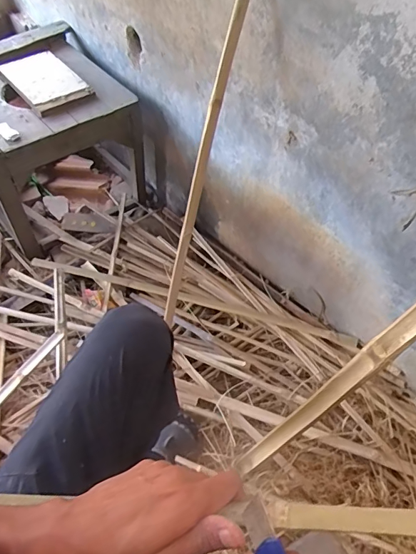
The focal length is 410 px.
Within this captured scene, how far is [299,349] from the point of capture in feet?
3.327

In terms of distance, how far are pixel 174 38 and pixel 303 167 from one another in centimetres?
40.9

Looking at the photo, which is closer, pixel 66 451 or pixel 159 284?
pixel 66 451

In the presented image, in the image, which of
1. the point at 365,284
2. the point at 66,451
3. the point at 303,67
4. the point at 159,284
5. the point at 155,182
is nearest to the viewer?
the point at 66,451

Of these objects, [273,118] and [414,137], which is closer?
[414,137]

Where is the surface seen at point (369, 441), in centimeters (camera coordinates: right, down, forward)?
(34.7, 35.2, 90.9)

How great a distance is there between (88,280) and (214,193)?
425 millimetres

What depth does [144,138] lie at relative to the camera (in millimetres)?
1215

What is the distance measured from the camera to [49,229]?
1222 millimetres

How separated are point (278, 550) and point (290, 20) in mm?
723

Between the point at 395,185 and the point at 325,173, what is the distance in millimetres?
141

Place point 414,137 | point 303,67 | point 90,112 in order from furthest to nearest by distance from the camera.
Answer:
point 90,112, point 303,67, point 414,137

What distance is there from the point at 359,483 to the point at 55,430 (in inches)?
26.21

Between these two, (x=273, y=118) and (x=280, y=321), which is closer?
(x=273, y=118)

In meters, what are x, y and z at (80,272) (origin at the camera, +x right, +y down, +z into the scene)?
(-0.353, -0.014, 1.128)

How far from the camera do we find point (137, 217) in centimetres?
130.3

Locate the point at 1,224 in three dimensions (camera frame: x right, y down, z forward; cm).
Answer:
(-63.8, -16.3, 124.7)

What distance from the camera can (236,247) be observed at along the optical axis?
1.211m

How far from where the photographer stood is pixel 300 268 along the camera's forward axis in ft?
3.378

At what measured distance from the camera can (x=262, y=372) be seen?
39.80 inches

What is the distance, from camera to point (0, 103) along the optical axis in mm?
981

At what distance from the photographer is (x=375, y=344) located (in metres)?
0.656

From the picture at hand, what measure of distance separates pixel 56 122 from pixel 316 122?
60.4 cm
